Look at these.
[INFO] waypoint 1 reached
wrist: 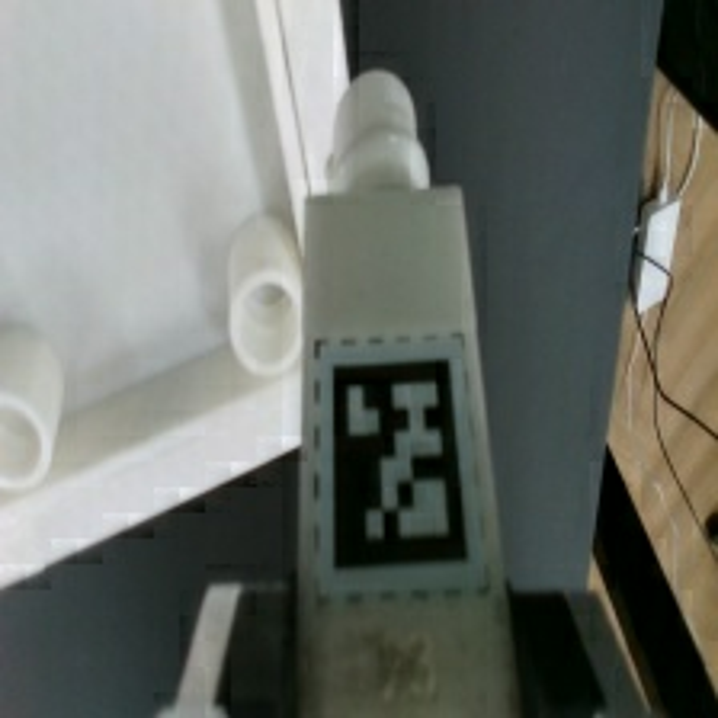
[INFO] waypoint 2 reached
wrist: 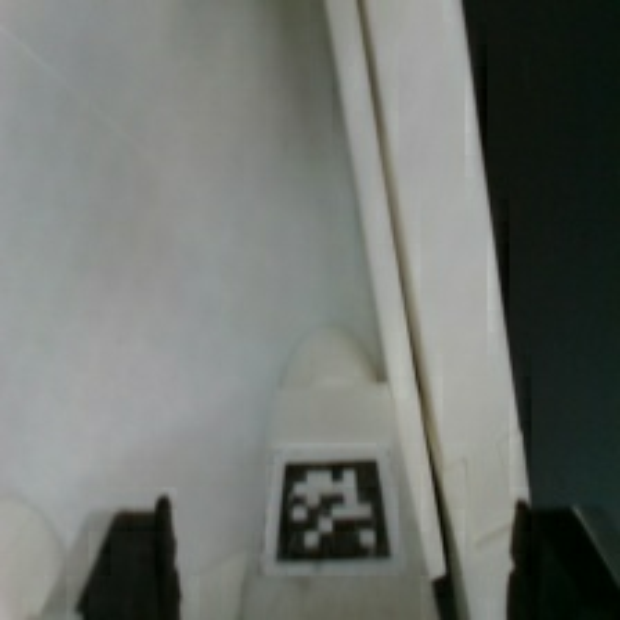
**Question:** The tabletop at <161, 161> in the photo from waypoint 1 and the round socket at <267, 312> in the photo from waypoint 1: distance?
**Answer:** 5.6 cm

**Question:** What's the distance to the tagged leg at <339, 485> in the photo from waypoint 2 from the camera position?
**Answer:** 9.1 cm

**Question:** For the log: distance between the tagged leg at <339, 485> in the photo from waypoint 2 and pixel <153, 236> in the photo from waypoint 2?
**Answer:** 7.6 cm

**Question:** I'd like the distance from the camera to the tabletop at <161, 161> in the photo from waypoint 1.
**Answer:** 21.0 cm

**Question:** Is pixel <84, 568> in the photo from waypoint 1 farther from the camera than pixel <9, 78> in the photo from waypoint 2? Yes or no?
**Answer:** yes

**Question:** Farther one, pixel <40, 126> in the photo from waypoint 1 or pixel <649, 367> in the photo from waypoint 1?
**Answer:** pixel <649, 367> in the photo from waypoint 1

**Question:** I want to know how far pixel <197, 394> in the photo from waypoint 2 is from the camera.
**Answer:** 14.1 cm

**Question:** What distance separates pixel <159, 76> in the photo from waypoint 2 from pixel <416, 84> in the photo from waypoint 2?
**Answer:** 7.3 cm

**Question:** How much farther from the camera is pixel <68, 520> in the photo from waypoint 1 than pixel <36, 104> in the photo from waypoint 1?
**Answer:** 4.4 cm

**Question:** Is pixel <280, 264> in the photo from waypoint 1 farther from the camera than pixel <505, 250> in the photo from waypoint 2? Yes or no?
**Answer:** yes

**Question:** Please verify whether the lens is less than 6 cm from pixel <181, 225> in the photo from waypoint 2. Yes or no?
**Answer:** no

